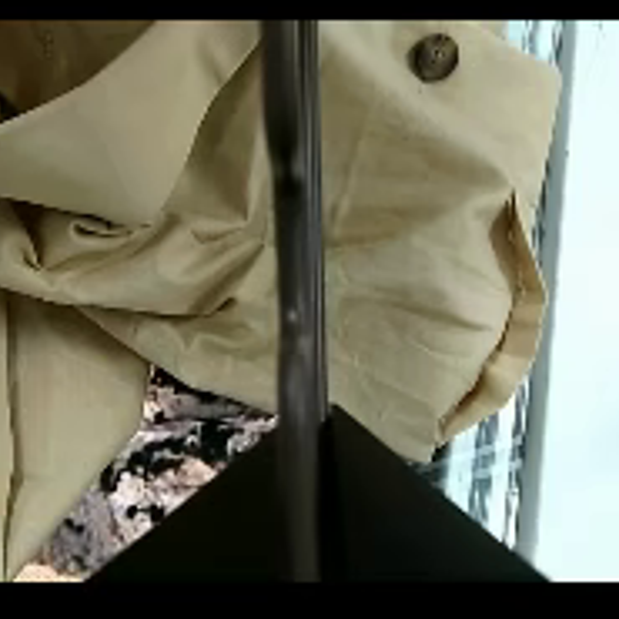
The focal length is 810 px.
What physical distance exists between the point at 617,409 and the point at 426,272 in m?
0.20

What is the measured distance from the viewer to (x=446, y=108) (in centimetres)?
23.1

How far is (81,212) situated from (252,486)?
0.433 feet

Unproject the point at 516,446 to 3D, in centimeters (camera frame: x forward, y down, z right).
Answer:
(34.4, 5.9, 8.8)

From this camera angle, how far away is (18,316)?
214 mm

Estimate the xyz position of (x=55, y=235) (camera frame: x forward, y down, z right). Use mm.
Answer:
(196, -18, -62)

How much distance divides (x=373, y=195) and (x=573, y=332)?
0.19m

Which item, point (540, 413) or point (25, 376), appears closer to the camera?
point (25, 376)

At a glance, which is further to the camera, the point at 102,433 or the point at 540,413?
the point at 540,413

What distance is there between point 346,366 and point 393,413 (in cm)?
1.8

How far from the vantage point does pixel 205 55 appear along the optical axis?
0.20 meters

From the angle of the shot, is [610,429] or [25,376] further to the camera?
[610,429]

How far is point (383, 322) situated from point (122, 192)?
0.256 feet

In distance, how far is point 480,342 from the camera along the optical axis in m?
0.22

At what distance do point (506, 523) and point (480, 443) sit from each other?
0.04m

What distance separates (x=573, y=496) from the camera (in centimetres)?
35.1

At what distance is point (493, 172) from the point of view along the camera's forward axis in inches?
9.10

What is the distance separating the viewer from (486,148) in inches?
9.23

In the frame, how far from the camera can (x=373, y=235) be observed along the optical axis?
22.4 cm

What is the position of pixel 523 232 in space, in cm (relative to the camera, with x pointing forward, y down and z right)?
(23.3, -2.2, 6.2)

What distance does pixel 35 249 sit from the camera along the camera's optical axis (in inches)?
7.78
